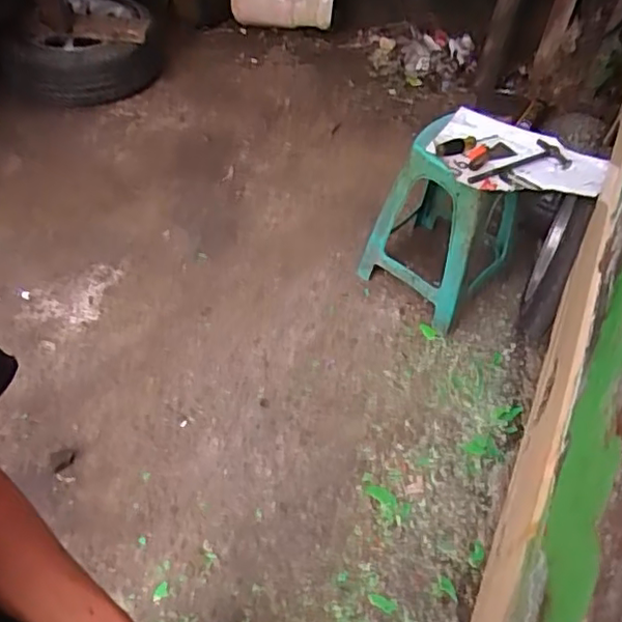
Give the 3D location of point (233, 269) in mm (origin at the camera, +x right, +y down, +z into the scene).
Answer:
(-225, -122, 1831)

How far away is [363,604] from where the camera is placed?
127.8cm

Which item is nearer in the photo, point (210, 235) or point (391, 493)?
point (391, 493)

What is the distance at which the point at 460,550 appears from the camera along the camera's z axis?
4.398 ft

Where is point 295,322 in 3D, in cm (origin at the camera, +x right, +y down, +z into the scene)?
(-4.0, 3.2, 167.6)

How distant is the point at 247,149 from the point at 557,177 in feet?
3.723

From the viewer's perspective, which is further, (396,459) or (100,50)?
(100,50)

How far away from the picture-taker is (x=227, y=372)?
62.49 inches

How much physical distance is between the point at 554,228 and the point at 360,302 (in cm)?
56.2

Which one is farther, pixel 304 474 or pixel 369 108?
pixel 369 108

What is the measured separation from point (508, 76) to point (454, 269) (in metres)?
1.116

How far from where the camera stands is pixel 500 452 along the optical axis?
1494 millimetres

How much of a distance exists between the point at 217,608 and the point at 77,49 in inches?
76.18

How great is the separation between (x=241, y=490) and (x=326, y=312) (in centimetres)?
54.7

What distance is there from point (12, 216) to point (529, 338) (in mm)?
1566

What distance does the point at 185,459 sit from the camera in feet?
4.797

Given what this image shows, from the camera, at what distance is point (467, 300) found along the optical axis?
1.772 metres

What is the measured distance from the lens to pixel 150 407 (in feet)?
5.013

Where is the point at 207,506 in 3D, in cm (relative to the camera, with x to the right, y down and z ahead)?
(-22.8, 43.3, 139.0)

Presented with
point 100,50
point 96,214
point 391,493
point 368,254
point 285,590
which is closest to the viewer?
point 285,590

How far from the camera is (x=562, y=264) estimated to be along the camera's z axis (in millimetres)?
1422

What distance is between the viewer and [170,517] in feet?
4.527

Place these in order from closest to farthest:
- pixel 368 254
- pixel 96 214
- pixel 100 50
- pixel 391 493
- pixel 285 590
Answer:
pixel 285 590 → pixel 391 493 → pixel 368 254 → pixel 96 214 → pixel 100 50
